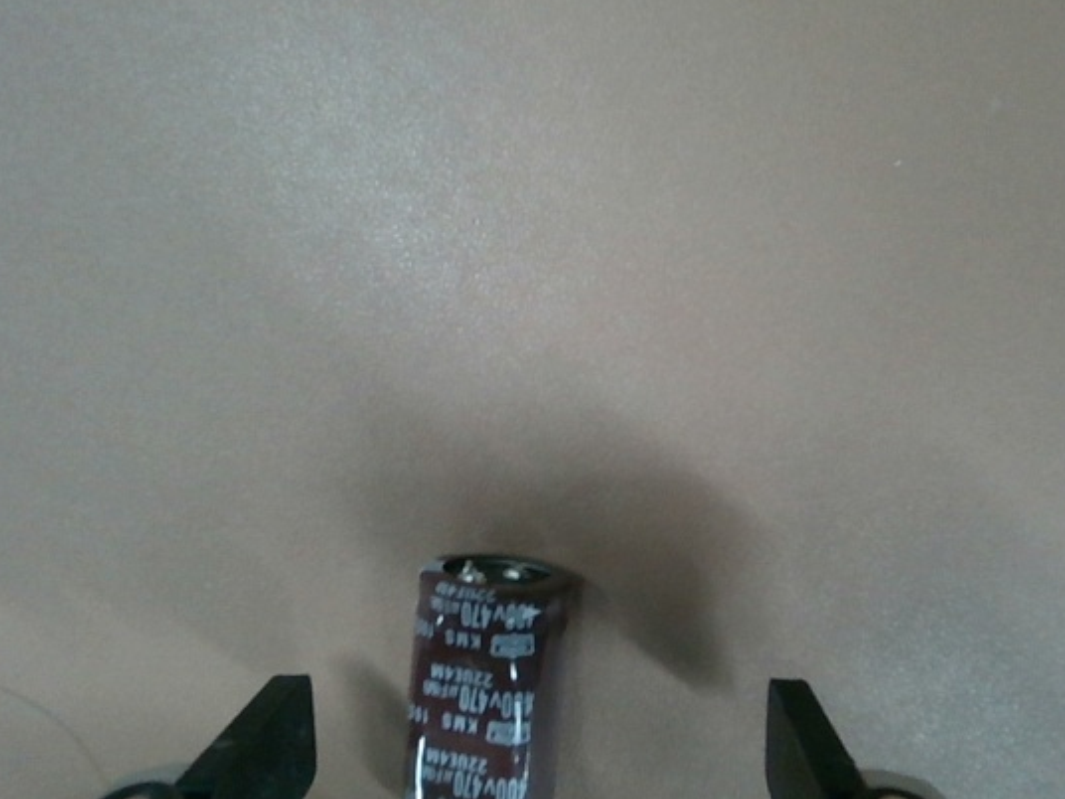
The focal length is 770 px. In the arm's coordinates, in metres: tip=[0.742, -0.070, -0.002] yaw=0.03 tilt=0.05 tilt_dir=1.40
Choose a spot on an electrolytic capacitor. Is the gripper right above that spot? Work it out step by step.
Electrolytic capacitor: pixel (479, 720)
Going straight down, the gripper lands at: (540, 721)
Error right in the image ≈ -0.010 m
Error up in the image ≈ 0.010 m
Image right, in the arm's axes = (cos(yaw), sin(yaw)) = (cos(0.03), sin(0.03)) = (1.000, 0.030)
Image up, in the arm's axes = (-sin(yaw), cos(yaw)) = (-0.030, 1.000)
Move = error right · image right + error up · image up = -0.010 · (1.000, 0.030) + 0.010 · (-0.030, 1.000) = (-0.010, 0.010) m
New position = tip + move = (0.742, -0.070) + (-0.010, 0.010) = (0.732, -0.060) m
Length of the move = √((-0.010)² + 0.010²) = 0.014 m
Lined up (within 0.02 m)? 0.014 < 0.02, so yes
